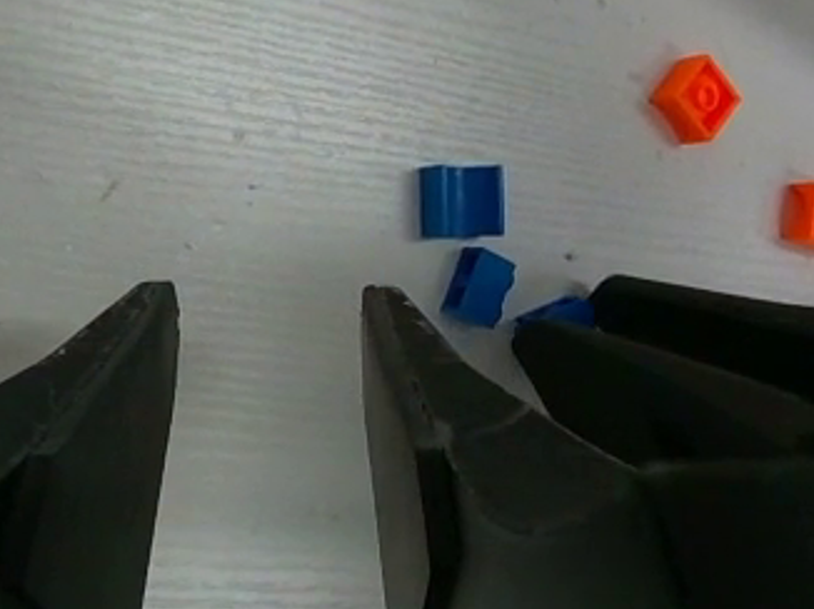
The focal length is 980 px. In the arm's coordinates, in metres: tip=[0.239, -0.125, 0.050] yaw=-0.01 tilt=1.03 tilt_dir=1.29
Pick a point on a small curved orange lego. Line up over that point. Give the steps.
Small curved orange lego: at (695, 96)
Spot straight below the gripper: (193, 299)
Offset right in the image ~ 0.126 m
Offset up in the image ~ 0.047 m
Image right, in the arm's axes = (cos(yaw), sin(yaw)) = (cos(-0.01), sin(-0.01)) = (1.000, -0.010)
Image up, in the arm's axes = (-sin(yaw), cos(yaw)) = (0.010, 1.000)
Move = offset right * image right + offset up * image up = 0.126 * (1.000, -0.010) + 0.047 * (0.010, 1.000) = (0.126, 0.046) m
Target = tip + move = (0.239, -0.125) + (0.126, 0.046) = (0.365, -0.079) m
Length of the move = sqrt(0.126**2 + 0.046**2) = 0.134 m
Already lined up (within 0.02 m)? 0.134 >= 0.02, so no
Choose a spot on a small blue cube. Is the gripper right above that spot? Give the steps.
Small blue cube: at (483, 278)
Spot straight below the gripper: (193, 299)
Offset right in the image ~ 0.064 m
Offset up in the image ~ 0.004 m
Image right, in the arm's axes = (cos(yaw), sin(yaw)) = (cos(-0.01), sin(-0.01)) = (1.000, -0.010)
Image up, in the arm's axes = (-sin(yaw), cos(yaw)) = (0.010, 1.000)
Move = offset right * image right + offset up * image up = 0.064 * (1.000, -0.010) + 0.004 * (0.010, 1.000) = (0.064, 0.003) m
Target = tip + move = (0.239, -0.125) + (0.064, 0.003) = (0.303, -0.122) m
Length of the move = sqrt(0.064**2 + 0.003**2) = 0.064 m
Lined up (within 0.02 m)? 0.064 >= 0.02, so no
